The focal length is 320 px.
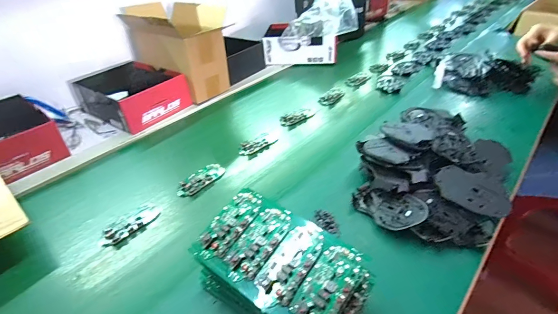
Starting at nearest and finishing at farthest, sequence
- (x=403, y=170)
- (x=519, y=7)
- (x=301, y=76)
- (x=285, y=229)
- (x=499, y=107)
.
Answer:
(x=285, y=229) < (x=403, y=170) < (x=499, y=107) < (x=301, y=76) < (x=519, y=7)

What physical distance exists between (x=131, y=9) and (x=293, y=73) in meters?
0.541

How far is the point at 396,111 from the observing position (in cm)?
79.5

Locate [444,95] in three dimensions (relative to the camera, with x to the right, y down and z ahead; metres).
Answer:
(0.456, -0.168, 0.883)

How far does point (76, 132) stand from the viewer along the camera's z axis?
0.799 meters

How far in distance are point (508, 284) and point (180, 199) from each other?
1.206m

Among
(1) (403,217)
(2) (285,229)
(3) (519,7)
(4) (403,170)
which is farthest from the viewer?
(3) (519,7)

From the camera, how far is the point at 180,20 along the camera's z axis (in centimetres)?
92.5

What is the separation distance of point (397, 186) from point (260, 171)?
0.263 metres

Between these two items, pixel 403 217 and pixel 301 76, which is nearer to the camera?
pixel 403 217

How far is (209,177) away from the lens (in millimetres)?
630

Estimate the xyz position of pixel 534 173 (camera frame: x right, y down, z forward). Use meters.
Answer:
(0.764, 0.049, 0.961)

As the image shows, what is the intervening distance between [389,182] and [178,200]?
37.4cm

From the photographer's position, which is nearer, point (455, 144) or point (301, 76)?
point (455, 144)

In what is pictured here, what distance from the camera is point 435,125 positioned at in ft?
2.244

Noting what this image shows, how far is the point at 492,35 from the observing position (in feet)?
4.127

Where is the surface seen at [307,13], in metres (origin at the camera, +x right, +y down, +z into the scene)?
(0.098, -0.491, 1.096)

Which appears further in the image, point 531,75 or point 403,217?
point 531,75

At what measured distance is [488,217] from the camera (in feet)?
1.640

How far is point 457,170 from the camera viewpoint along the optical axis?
21.51 inches

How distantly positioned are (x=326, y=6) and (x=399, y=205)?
0.812 metres

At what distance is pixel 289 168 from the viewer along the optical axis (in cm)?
66.3

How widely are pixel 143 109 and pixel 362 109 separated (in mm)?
546
